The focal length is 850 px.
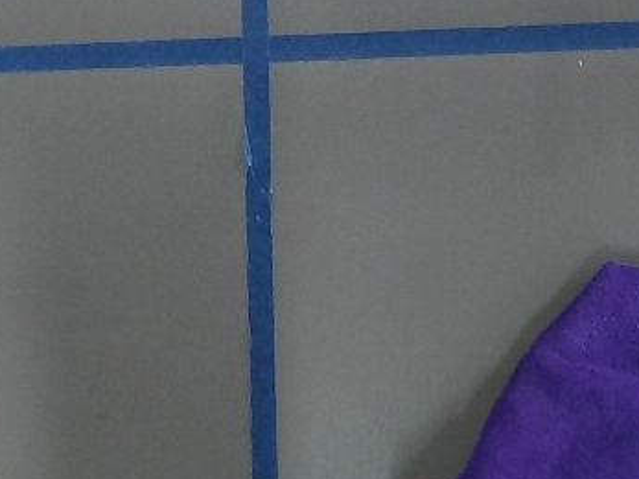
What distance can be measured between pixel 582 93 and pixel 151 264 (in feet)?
0.57

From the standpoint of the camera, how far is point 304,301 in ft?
1.06

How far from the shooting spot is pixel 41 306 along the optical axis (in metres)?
0.33

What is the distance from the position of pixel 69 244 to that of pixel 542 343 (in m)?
0.18

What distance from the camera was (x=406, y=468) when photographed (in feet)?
1.06

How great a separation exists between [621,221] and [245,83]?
15.0 centimetres

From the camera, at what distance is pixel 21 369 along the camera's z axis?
33.4 cm

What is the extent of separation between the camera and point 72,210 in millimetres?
330

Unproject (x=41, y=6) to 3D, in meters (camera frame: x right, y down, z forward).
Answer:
(-0.107, -0.090, 0.329)

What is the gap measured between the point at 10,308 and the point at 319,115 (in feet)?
0.46

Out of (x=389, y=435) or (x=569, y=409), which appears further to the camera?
(x=389, y=435)

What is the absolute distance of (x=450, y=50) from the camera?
0.32m

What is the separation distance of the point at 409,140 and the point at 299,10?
6.5cm

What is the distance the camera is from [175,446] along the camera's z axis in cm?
33.0

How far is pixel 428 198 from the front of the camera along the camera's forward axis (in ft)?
1.04

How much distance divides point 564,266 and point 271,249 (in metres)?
0.11

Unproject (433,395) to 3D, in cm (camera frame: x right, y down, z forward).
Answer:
(4.3, 5.9, 32.1)

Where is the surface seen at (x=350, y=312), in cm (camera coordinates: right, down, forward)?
(1.2, 2.7, 32.2)

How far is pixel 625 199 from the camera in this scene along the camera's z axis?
12.30 inches

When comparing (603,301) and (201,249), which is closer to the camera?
(603,301)

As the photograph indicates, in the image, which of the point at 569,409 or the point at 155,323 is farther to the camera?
the point at 155,323
